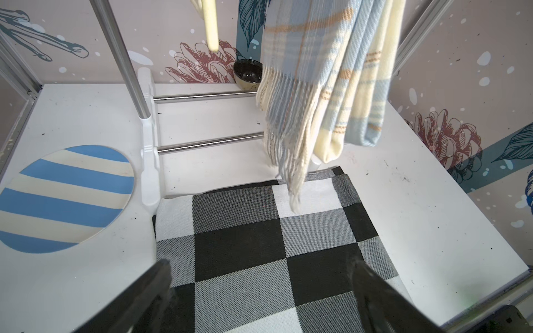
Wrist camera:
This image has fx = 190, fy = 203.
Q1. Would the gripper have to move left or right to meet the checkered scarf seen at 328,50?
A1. right

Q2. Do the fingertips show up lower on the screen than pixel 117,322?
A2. no

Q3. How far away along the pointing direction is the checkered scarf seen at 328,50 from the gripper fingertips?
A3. 15.4 centimetres

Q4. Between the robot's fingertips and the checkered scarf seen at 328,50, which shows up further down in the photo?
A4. the robot's fingertips

